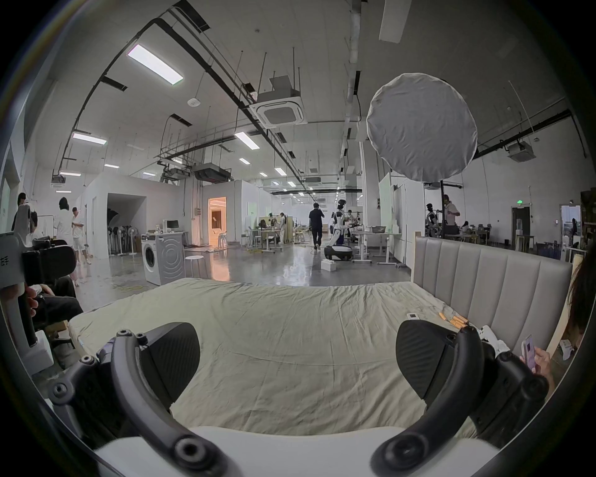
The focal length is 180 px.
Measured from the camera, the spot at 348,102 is 3.78 meters away.
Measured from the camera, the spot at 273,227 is 7.20 meters away.
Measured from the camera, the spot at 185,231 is 6.85 meters away.
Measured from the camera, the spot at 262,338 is 0.62 meters away.
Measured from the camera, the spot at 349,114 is 4.32 meters away.
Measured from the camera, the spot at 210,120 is 5.25 meters away.
